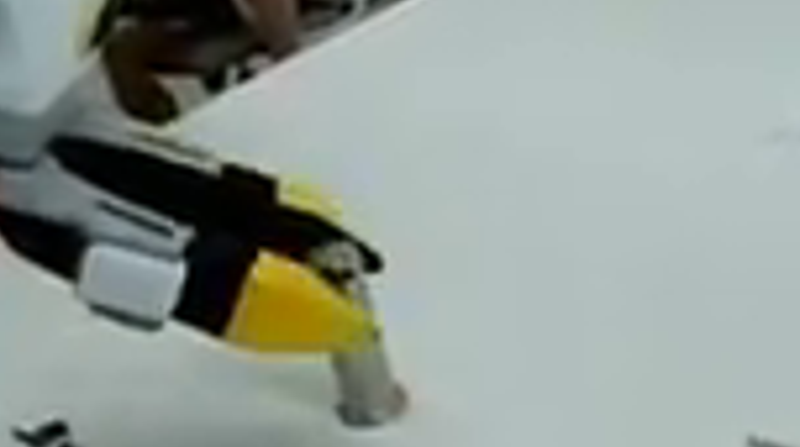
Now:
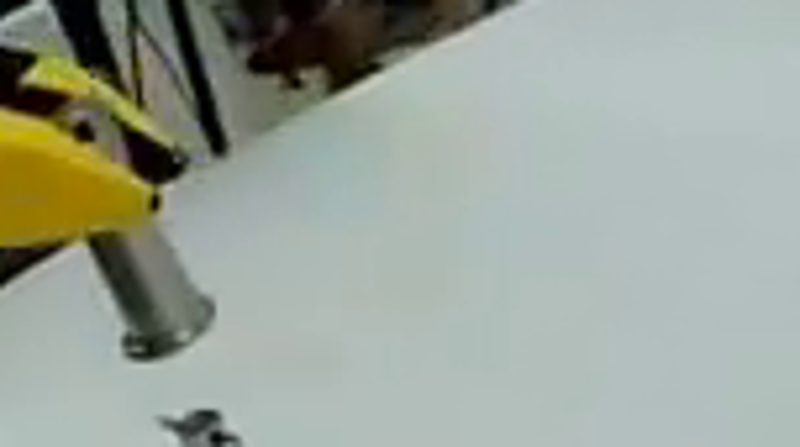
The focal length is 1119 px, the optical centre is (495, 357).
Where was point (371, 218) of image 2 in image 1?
hidden
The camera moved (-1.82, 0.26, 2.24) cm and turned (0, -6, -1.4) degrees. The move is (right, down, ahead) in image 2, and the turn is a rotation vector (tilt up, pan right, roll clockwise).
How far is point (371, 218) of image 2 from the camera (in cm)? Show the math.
Match in image 1: hidden, so can't triangulate
Estimated depth ≈ 57.5 cm
